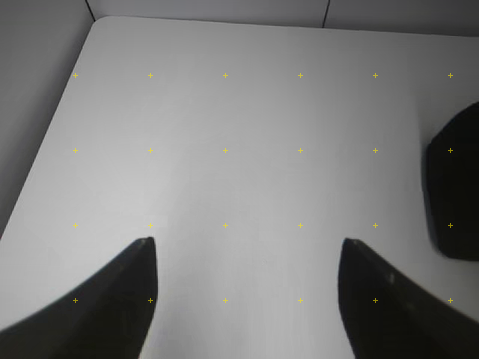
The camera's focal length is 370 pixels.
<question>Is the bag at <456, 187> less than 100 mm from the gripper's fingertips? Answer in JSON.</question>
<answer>{"answer": false}</answer>
